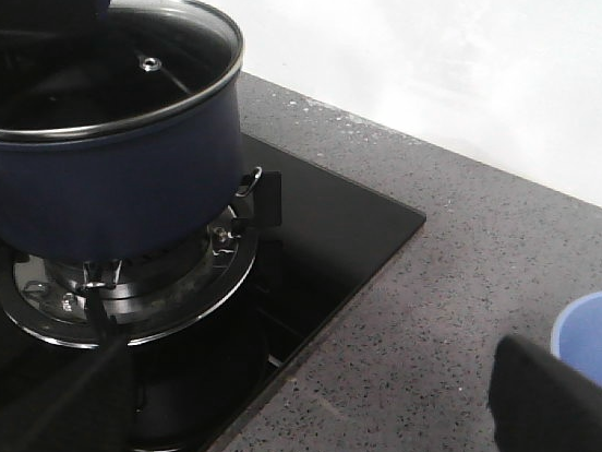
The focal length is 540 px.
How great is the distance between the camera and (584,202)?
1.479 ft

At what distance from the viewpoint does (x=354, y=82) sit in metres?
0.531

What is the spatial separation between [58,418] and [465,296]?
0.329m

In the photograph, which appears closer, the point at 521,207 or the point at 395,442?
the point at 395,442

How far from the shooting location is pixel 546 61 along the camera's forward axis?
41.0 centimetres

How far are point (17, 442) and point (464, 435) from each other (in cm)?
27.0

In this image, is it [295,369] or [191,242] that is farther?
[191,242]

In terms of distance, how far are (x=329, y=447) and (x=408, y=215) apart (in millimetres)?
197

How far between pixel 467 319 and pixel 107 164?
0.243m

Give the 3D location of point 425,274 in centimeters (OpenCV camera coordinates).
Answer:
(9.1, 3.5, 38.8)

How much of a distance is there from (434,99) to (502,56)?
75mm

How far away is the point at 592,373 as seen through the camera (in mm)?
239

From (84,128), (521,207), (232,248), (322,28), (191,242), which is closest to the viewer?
(84,128)

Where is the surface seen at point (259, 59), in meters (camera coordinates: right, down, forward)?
(-0.045, -0.180, 0.584)

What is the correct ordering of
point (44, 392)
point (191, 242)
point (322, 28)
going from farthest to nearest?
1. point (322, 28)
2. point (191, 242)
3. point (44, 392)

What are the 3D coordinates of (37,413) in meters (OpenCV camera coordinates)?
(-0.038, 0.027, 0.079)

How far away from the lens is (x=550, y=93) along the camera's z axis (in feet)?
1.383

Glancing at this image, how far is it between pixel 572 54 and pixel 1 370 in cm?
43.5

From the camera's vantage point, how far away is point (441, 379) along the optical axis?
1.054 ft

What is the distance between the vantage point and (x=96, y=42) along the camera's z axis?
0.960 feet

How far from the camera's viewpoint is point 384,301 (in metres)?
0.367

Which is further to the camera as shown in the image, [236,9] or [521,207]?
[236,9]

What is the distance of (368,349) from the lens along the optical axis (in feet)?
1.104
